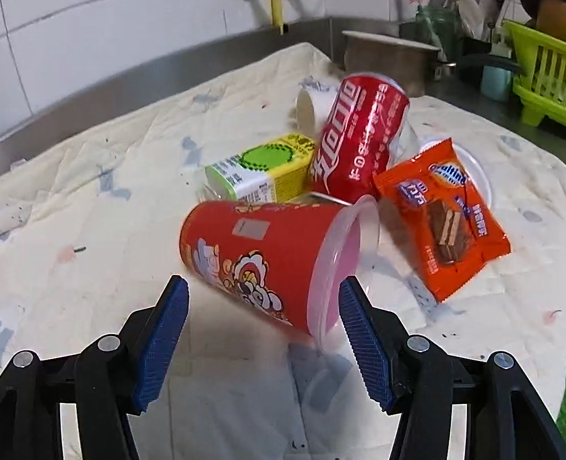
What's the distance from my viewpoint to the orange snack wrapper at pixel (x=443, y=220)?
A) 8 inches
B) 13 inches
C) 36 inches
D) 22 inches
A) 8 inches

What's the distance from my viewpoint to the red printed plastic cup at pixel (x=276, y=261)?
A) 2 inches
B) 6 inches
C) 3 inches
B) 6 inches

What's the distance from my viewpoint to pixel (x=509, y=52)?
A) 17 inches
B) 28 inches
A) 17 inches

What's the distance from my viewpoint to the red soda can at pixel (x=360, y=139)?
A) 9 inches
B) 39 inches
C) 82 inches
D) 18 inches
A) 9 inches

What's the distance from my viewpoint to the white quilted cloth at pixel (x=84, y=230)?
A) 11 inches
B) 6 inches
A) 11 inches

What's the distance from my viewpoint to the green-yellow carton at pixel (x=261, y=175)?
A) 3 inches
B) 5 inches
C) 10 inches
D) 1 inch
C) 10 inches

